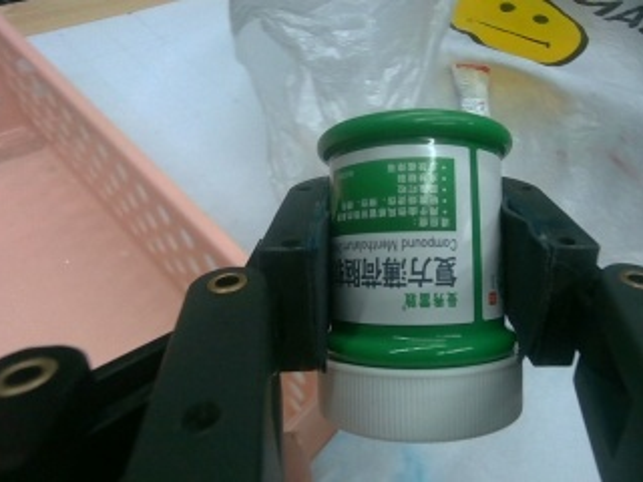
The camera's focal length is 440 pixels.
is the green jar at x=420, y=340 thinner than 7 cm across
yes
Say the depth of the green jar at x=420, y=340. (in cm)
Approximately 8.4 cm.
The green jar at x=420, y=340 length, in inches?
I'd guess 2.5 in.
